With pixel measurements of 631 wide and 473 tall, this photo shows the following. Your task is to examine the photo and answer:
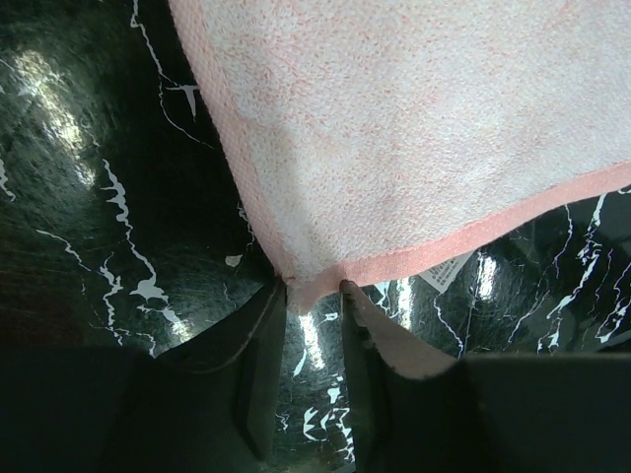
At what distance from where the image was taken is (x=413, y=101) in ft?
0.408

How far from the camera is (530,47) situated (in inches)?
5.10

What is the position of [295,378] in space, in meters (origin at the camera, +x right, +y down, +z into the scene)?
(-0.011, 0.069, 0.191)

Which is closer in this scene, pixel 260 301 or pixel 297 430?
pixel 260 301

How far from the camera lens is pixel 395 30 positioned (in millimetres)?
111

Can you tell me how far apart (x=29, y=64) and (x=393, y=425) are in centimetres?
11.2

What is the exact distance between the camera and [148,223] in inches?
4.82

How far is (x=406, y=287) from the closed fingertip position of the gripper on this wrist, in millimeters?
57

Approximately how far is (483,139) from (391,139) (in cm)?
3.8

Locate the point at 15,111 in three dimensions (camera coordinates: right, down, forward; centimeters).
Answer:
(-7.6, -3.2, 9.5)

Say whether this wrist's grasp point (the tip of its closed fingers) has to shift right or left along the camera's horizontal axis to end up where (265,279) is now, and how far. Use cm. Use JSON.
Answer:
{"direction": "left", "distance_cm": 1.8}

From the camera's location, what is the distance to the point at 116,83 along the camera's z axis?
100 mm

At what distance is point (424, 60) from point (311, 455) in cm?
22.7

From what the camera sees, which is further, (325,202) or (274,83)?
(325,202)

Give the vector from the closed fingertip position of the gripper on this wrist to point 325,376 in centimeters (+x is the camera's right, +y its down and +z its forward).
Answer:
(0.6, 5.2, 5.0)

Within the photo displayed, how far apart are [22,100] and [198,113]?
42mm

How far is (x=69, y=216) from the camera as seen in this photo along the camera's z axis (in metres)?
0.113

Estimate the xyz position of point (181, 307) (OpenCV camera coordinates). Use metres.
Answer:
(-0.051, 0.026, 0.144)

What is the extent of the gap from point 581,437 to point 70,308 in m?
0.144

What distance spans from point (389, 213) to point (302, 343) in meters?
0.076

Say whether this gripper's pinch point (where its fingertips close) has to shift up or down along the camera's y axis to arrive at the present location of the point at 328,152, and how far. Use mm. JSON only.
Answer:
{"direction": "up", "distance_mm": 48}

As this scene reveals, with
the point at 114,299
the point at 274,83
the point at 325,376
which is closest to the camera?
the point at 274,83

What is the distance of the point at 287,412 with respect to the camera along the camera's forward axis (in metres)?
0.204

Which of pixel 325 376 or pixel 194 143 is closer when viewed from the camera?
pixel 194 143

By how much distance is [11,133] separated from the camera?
0.097 meters

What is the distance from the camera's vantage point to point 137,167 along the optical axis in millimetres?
112

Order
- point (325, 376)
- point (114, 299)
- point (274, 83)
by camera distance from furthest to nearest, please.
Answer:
point (325, 376) → point (114, 299) → point (274, 83)
